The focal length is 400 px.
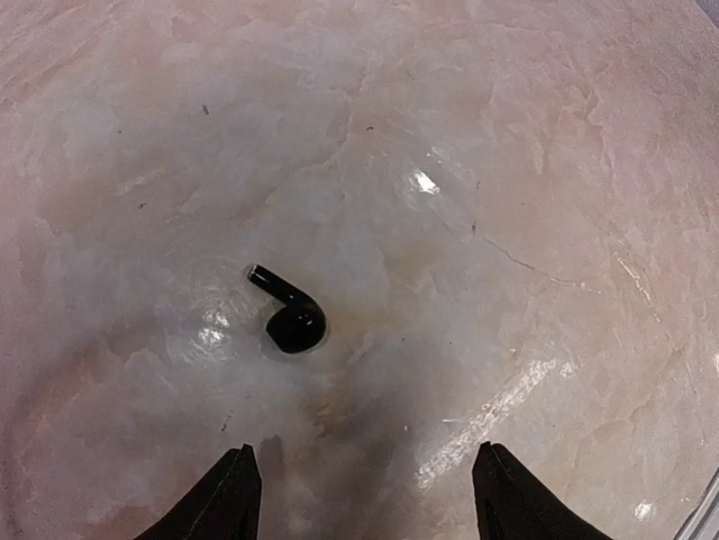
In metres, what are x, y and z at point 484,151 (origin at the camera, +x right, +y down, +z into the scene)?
(0.051, -0.049, 0.154)

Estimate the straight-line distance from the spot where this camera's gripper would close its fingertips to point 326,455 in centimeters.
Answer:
2.9

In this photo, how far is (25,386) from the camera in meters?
0.10

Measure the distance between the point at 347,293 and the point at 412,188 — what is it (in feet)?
0.15

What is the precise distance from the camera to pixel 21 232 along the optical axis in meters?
0.12

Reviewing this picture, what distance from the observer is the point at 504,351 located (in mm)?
136

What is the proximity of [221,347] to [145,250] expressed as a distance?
44 millimetres

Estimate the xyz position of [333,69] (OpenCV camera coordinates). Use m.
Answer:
(-0.012, -0.085, 0.153)

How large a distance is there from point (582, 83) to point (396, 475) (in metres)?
0.21

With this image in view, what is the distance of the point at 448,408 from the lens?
12.9 cm

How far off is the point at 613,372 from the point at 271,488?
5.60 inches

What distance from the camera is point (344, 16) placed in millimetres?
161

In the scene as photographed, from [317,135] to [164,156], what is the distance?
0.06m

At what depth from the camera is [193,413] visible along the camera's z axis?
4.55 inches

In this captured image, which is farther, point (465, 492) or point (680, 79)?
point (680, 79)

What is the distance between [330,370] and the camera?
12.6 cm

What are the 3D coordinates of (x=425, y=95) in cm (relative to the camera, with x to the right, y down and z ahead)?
(2.7, -7.4, 15.6)

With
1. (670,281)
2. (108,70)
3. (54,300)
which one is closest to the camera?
(54,300)

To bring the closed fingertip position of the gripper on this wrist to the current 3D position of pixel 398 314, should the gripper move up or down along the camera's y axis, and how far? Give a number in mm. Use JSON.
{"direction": "up", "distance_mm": 36}

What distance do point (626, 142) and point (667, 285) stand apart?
79 millimetres

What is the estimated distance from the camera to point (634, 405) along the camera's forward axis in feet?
0.46

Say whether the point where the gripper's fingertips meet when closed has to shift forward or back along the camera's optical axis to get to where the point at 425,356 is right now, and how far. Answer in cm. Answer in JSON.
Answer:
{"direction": "forward", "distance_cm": 3.7}

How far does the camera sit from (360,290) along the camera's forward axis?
0.437 feet

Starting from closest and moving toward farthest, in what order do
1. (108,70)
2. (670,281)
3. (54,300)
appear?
(54,300)
(108,70)
(670,281)

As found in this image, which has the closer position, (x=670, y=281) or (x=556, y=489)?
(x=556, y=489)

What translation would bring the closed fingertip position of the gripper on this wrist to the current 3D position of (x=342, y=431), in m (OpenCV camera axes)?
(-0.007, 0.001, 0.028)
